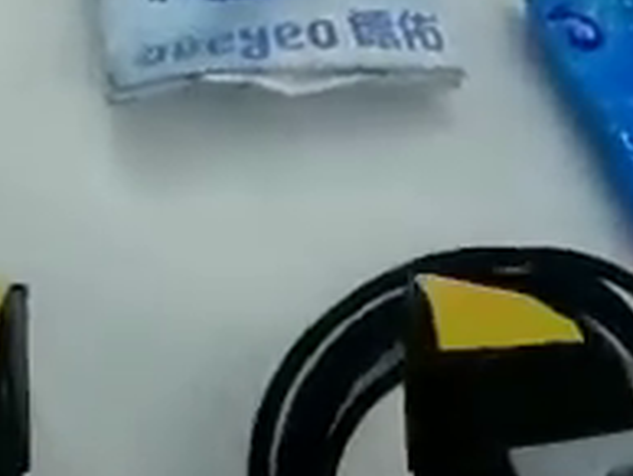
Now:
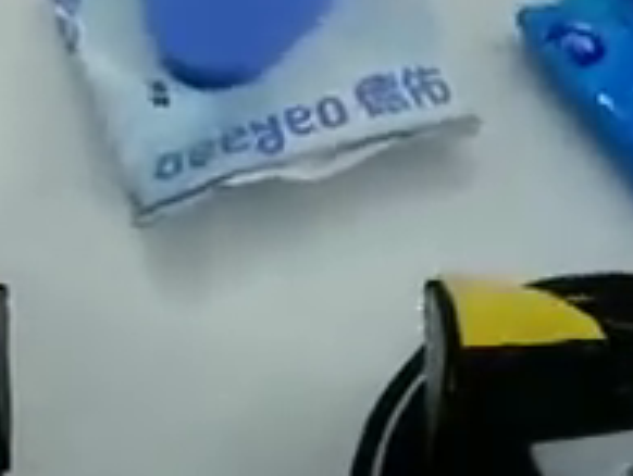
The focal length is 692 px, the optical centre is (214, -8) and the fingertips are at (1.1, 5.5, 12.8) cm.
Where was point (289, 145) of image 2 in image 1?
[274, 56]
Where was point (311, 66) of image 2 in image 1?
out of view
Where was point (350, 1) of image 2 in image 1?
out of view
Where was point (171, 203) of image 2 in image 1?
[146, 87]
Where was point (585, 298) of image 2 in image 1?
[525, 270]
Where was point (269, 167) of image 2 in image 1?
[249, 72]
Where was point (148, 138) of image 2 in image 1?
[138, 28]
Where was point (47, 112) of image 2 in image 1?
out of view
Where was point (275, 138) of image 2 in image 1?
[261, 47]
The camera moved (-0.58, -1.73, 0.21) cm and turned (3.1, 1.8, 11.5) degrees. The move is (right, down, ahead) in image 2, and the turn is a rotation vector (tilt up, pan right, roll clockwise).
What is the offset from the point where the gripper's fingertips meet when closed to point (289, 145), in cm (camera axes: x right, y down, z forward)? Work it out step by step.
In image 1: (274, 56)
Lens distortion: small
Without the rotation = (274, 56) rotated by (-3.1, -1.8, -11.5) degrees = (268, 82)
Disparity in y = 82 - 145 = -63 px
Pixels from centre = 82 - (-8) = 90 px
Depth = (focal length · move down - pixels from centre · move ahead) / disparity = (692 · (-1.73) - 90 · 0.21) / (-63) = (-1197.16 - 18.9) / (-63) = -1216.06 / (-63) = 19.3 cm
Right of the camera = (x - centre x) · depth / focal length = (289 - 214) · 19.3 / 692 = 2.1 cm
Down from the camera = (y - centre y) · depth / focal length = (145 - (-8)) · 19.3 / 692 = 4.3 cm
From the fingertips = (right, down, depth) - fingertips = (2.1, 4.3, 19.3) - (1.1, 5.5, 12.8) = (1.0, -1.2, 6.5) cm
Would the fingertips close on that exact spot? no
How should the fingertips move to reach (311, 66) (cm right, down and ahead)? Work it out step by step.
In image 1: out of view, so can't triangulate
Depth ≈ 21.1 cm
Right of the camera = (x - centre x) · depth / focal length = (311 - 214) · 21.1 / 692 = 3.0 cm
Down from the camera = (y - centre y) · depth / focal length = (66 - (-8)) · 21.1 / 692 = 2.3 cm
From the fingertips = (right, down, depth) - fingertips = (3.0, 2.3, 21.1) - (1.1, 5.5, 12.8) = (1.9, -3.2, 8.3) cm
Would the fingertips close on that exact spot? no
